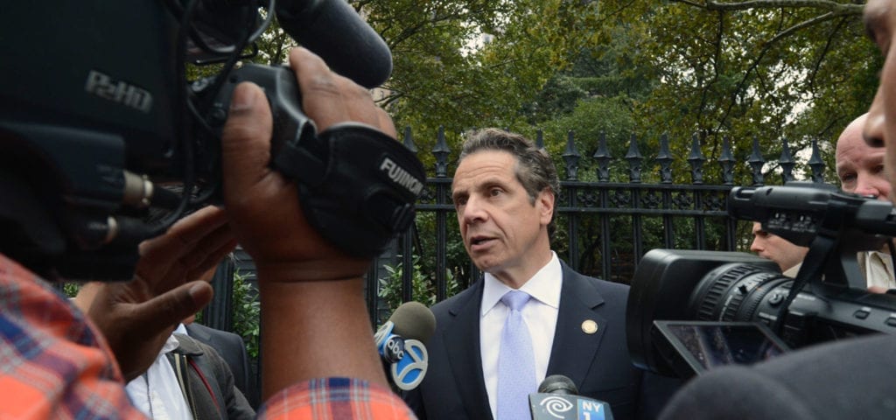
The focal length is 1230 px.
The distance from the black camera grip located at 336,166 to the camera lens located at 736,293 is 44.4 cm.
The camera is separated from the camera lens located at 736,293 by 110.3 cm.
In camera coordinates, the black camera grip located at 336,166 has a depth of 82.9 cm.
